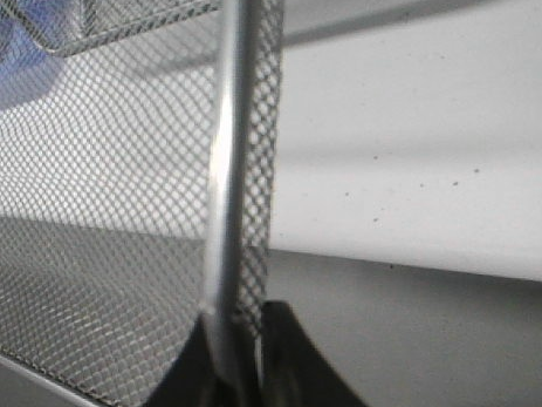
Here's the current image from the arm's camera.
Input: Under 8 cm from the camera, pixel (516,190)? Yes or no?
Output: No
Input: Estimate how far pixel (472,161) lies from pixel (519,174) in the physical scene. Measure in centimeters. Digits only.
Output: 1.4
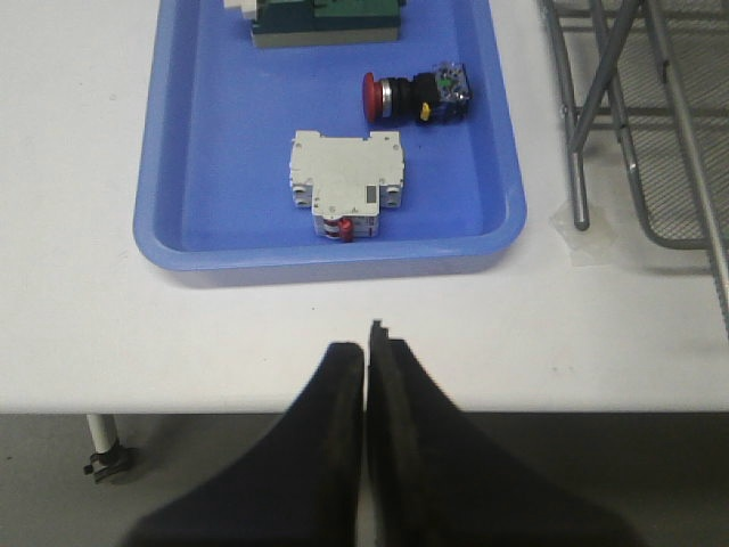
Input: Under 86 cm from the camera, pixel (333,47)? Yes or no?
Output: Yes
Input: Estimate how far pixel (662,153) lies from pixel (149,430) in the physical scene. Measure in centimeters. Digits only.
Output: 103.9
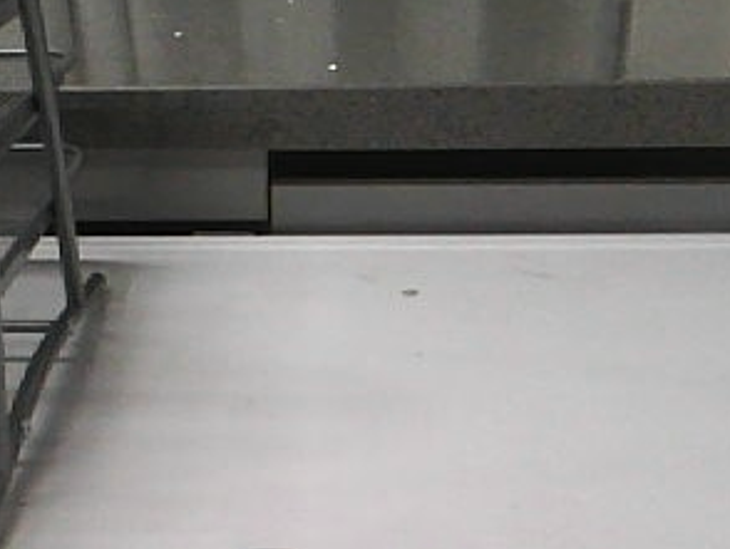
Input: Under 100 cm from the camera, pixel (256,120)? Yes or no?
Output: Yes
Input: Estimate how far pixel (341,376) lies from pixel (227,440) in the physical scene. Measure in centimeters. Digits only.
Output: 8.2
